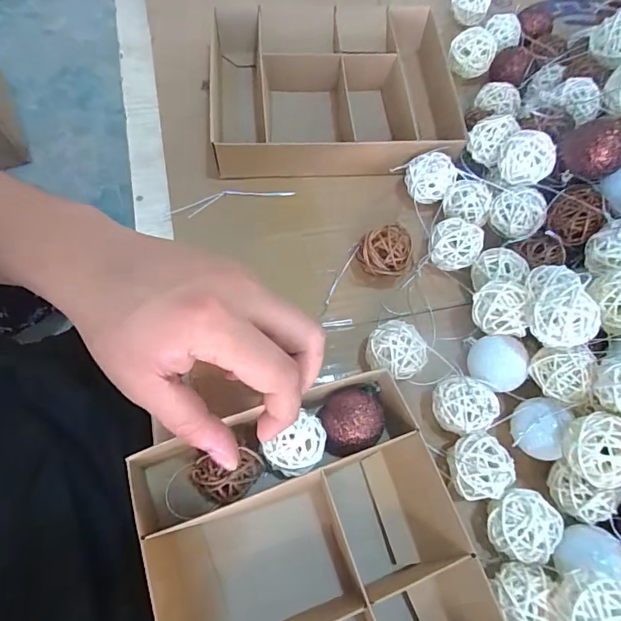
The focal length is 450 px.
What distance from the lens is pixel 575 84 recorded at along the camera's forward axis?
1.141ft

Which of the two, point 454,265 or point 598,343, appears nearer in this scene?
point 598,343

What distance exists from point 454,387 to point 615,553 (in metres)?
0.124

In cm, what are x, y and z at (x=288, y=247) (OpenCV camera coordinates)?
(-1.8, -5.1, 36.1)

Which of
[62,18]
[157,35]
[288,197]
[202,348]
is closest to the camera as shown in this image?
[202,348]

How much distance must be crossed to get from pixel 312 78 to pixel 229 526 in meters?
0.377

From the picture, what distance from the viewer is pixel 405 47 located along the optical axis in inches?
17.83

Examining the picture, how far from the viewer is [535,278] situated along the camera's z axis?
30.4cm

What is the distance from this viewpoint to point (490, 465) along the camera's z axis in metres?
0.266

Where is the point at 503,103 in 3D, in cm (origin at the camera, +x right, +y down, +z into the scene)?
(16.6, -17.7, 38.5)

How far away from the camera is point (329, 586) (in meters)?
0.267

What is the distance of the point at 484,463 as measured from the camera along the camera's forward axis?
0.873ft

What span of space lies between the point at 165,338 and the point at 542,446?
0.232m

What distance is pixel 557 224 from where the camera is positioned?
0.312m

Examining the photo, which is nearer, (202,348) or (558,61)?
(202,348)

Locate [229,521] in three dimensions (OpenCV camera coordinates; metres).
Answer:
(-0.050, 0.130, 0.276)

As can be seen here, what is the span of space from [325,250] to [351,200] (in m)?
0.055

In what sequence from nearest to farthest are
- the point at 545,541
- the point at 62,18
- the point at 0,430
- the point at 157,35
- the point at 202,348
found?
1. the point at 202,348
2. the point at 545,541
3. the point at 0,430
4. the point at 157,35
5. the point at 62,18

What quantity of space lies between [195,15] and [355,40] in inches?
6.12

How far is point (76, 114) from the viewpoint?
1.453m

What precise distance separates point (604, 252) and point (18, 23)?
2.019 metres

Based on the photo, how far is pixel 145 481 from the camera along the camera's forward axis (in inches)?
11.11

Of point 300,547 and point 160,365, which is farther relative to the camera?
point 300,547
